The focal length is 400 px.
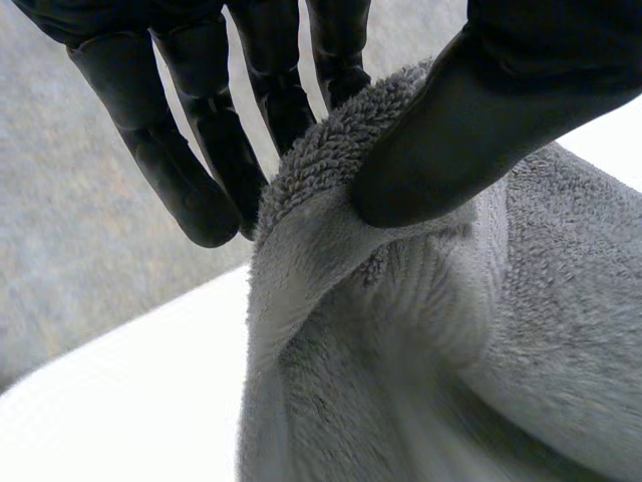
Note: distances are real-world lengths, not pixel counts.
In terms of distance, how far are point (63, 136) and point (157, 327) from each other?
30.0cm

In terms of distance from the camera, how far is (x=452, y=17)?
704mm

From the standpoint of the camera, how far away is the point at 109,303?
616 millimetres

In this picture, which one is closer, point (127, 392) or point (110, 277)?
point (127, 392)

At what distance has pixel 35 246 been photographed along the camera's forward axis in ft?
1.850

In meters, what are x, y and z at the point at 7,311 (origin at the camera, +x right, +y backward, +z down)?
(-0.459, -0.570, 0.099)

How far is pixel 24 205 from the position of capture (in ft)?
1.799

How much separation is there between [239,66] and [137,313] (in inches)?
16.63

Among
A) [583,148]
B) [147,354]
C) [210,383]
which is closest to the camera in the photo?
[210,383]

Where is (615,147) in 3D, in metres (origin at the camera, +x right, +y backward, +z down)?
(0.420, -0.558, -0.139)

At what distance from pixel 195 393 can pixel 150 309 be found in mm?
294

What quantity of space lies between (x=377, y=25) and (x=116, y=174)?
48.6cm

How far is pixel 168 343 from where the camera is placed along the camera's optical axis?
50.2 centimetres

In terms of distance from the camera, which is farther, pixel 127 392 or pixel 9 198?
pixel 9 198

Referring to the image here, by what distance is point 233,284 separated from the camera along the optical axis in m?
0.608

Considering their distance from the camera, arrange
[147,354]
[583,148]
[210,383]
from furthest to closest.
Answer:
[583,148]
[147,354]
[210,383]

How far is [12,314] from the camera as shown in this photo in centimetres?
57.3

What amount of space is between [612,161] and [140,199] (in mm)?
675

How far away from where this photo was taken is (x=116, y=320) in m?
0.624

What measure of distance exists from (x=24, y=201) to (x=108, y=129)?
15.3 centimetres

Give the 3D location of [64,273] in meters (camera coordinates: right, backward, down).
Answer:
(-0.385, -0.585, 0.044)

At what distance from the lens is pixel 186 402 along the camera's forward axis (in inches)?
15.17

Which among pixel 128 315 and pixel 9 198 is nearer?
pixel 9 198
